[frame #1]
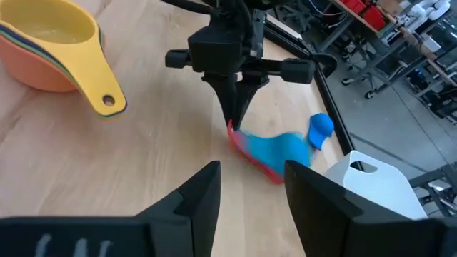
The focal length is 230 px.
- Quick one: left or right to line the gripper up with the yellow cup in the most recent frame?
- left
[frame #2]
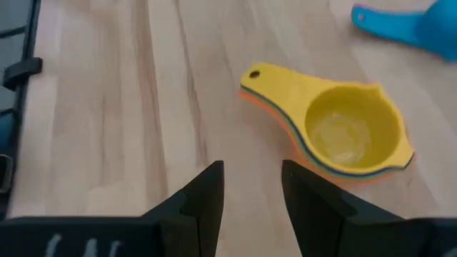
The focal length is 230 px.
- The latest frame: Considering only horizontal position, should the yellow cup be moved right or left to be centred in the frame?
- left
